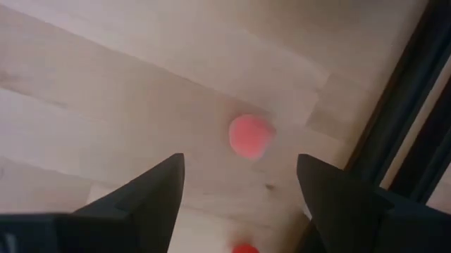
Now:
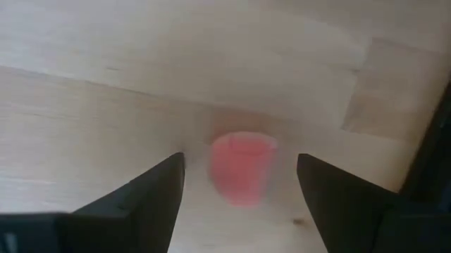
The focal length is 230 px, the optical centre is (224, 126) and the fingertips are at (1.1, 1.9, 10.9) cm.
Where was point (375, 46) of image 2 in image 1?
[333, 77]
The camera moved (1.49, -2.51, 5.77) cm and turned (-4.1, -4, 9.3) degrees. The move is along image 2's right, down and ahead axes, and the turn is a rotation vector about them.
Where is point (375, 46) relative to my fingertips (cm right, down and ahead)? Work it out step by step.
Match in image 1: (333, 77)
Lens distortion: small
Without the rotation = (333, 77) rotated by (4.1, 4, -9.3) degrees = (344, 38)
Disparity in x = 344 - 375 = -31 px
Pixels from centre = 344 - 224 = 120 px
Depth = (focal length · move right - pixels from centre · move ahead) / disparity = (230 · 1.49 - 120 · 5.77) / (-31) = (342.7 - 692.4) / (-31) = -349.7 / (-31) = 11.3 cm
Right of the camera ≈ 7.6 cm
Down from the camera ≈ -4.0 cm
Offset = (right, down, depth) - fingertips = (7.6, -4.0, 11.3) - (1.1, 1.9, 10.9) = (6.5, -5.9, 0.4) cm
Between the fingers? no
